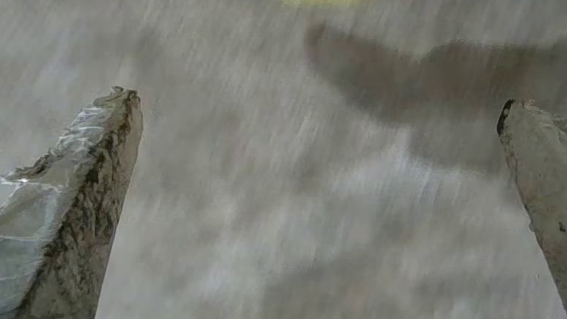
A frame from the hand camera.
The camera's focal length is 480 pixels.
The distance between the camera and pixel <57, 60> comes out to 9 inches.
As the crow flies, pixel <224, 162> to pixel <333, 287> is 4 inches.
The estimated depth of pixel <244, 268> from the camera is 10 inches.
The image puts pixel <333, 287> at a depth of 10 inches.
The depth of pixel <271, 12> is 7 inches.
